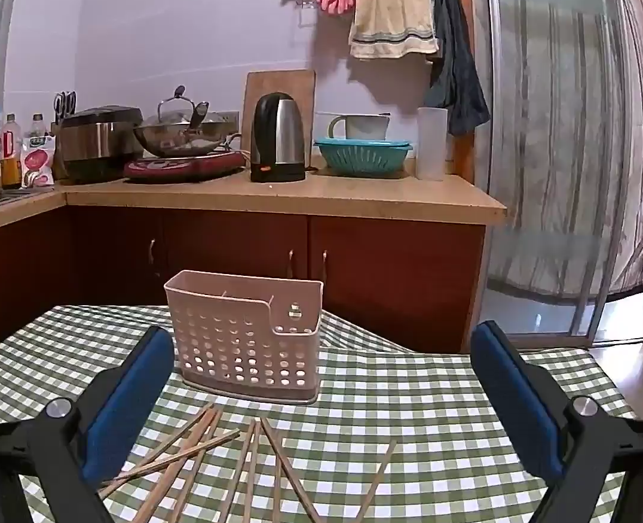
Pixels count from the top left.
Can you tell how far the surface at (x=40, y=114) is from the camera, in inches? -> It's 38.6 inches away.
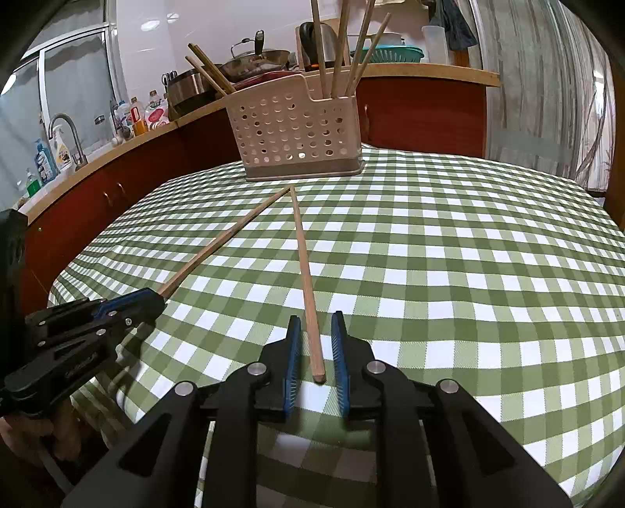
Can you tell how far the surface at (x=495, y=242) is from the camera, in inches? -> It's 6.1 inches away.
